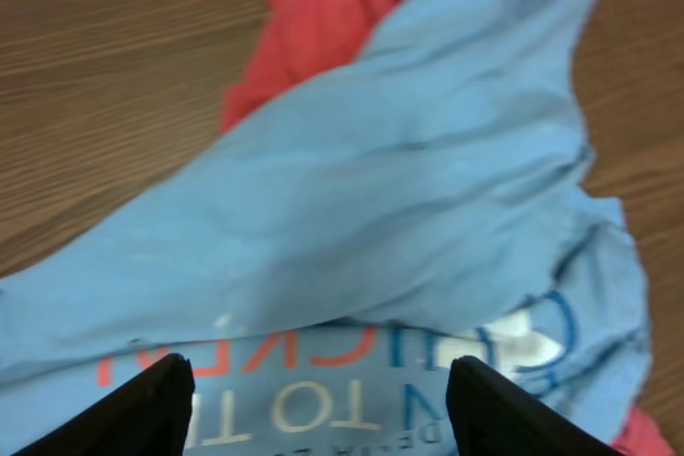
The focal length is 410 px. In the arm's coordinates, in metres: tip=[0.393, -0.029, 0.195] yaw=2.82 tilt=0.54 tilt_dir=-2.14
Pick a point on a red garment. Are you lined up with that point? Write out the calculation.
Red garment: at (316, 32)
Where the gripper would land: (280, 303)
Gap right in the image ≈ 0.025 m
Gap up in the image ≈ 0.204 m
Image right, in the arm's axes = (cos(yaw), sin(yaw)) = (cos(2.82), sin(2.82)) = (-0.949, 0.316)
Image up, in the arm's axes = (-sin(yaw), cos(yaw)) = (-0.316, -0.949)
Move = gap right × image right + gap up × image up = 0.025 × (-0.949, 0.316) + 0.204 × (-0.316, -0.949) = (-0.088, -0.186) m
Goal = tip + move = (0.393, -0.029) + (-0.088, -0.186) = (0.305, -0.215) m
Length of the move = √((-0.088)² + (-0.186)²) = 0.206 m
Lined up (within 0.02 m)? 0.206 ≥ 0.02, so no
